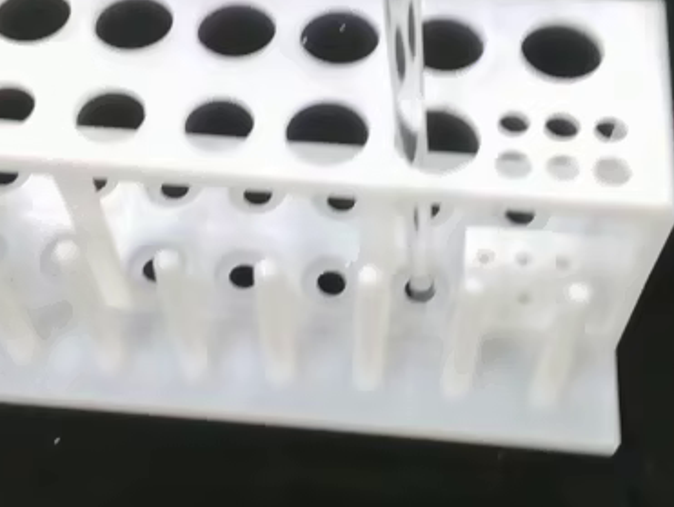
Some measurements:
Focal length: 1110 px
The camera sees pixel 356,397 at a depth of thirty-three centimetres.
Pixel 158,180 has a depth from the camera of twenty-eight centimetres.
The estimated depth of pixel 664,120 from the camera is twenty-eight centimetres.
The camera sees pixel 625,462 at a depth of thirty-three centimetres.
